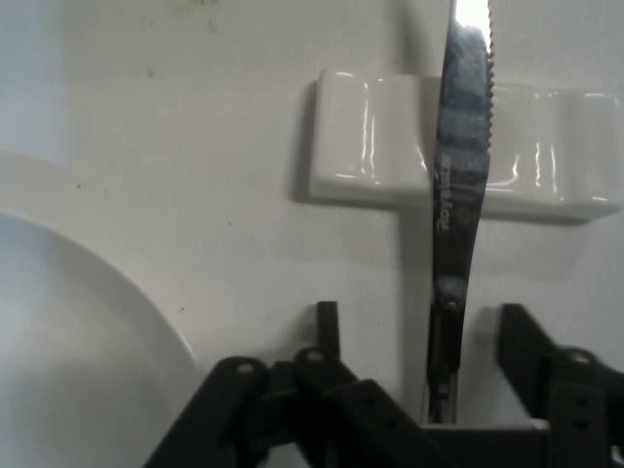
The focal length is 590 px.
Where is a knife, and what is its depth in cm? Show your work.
Pixel: (464, 116)
Edges: (433, 209), (480, 212)
Size in the image = sqrt((480 - 433)^2 + (212 - 209)^2) = 47 px
Physical size ≈ 1.5 cm
Distance from the camera = focal length * physical size / size in the image = 590 * 1.5 / 47 = 18.8 cm
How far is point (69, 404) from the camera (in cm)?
18.4
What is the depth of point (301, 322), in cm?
19.9
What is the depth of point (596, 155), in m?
0.194
